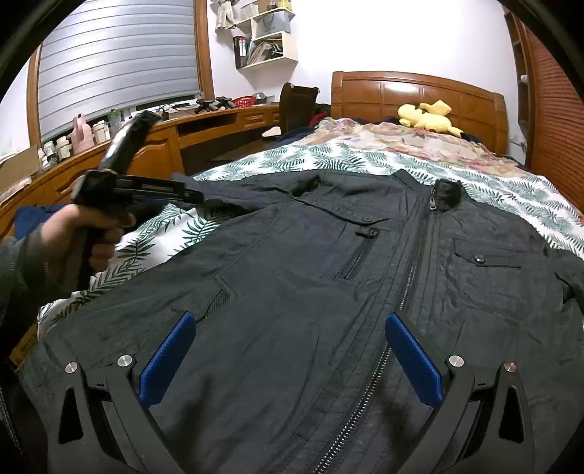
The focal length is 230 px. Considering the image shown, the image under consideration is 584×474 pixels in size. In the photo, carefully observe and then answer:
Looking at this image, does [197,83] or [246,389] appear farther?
[197,83]

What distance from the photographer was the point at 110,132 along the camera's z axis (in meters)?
0.889

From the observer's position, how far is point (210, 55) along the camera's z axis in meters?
1.350

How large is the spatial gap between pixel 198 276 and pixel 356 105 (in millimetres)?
1881

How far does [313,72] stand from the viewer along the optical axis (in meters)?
1.579

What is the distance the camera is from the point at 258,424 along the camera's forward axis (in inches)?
3.93

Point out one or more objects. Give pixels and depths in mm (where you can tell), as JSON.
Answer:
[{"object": "wooden headboard", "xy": [416, 93], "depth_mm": 1253}, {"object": "wooden desk", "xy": [153, 142]}, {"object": "large dark grey zip jacket", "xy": [365, 263]}]

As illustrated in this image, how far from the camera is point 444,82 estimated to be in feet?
3.528

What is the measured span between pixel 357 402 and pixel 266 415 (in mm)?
56

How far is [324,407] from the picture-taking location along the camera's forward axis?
10.7 cm

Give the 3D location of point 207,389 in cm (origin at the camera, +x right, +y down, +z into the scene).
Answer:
(-5.2, 9.9, 12.0)

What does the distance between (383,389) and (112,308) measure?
0.253 meters

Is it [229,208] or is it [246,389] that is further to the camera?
[229,208]

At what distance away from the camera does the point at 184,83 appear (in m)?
1.307

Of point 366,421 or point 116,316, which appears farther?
point 116,316

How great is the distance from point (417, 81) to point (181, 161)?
1.828 m

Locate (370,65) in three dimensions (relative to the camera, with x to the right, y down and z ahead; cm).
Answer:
(70.6, -145.5, 133.0)

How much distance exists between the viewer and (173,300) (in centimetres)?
19.1
